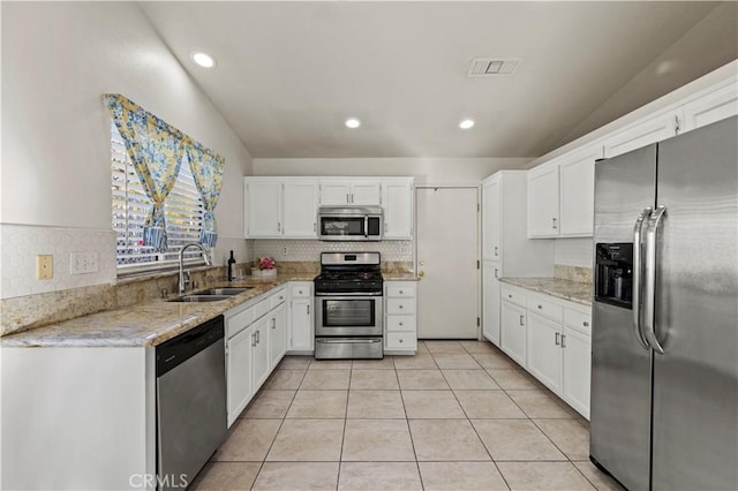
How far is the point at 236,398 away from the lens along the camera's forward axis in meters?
2.51

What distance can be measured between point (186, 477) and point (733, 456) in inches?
87.8

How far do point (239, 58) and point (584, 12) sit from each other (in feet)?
8.40

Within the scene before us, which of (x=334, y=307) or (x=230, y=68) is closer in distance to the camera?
(x=230, y=68)

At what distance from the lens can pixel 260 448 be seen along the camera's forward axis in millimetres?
2346

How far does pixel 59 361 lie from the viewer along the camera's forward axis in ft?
4.83

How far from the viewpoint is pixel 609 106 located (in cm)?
354

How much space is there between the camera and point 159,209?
256cm

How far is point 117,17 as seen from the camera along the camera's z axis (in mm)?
2254

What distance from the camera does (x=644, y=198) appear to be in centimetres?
173

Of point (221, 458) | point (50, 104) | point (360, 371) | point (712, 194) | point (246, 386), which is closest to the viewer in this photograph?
point (712, 194)

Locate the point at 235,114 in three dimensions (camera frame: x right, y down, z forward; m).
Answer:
(-1.37, -1.35, 3.81)

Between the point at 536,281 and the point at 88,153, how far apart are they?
12.1 ft

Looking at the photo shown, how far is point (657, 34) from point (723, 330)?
7.76 ft

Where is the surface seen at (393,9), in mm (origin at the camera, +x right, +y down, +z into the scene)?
(171, -1628, 2561)

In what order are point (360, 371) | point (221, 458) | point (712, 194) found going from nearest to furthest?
point (712, 194) < point (221, 458) < point (360, 371)

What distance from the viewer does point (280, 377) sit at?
11.8 ft

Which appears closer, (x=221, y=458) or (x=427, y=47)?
(x=221, y=458)

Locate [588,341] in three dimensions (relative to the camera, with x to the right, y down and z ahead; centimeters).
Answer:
(146, 64, 247)

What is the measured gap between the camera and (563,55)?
116 inches

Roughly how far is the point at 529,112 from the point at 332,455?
3562mm

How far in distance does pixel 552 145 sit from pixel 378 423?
3787 mm

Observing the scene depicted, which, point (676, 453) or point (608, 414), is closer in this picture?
point (676, 453)
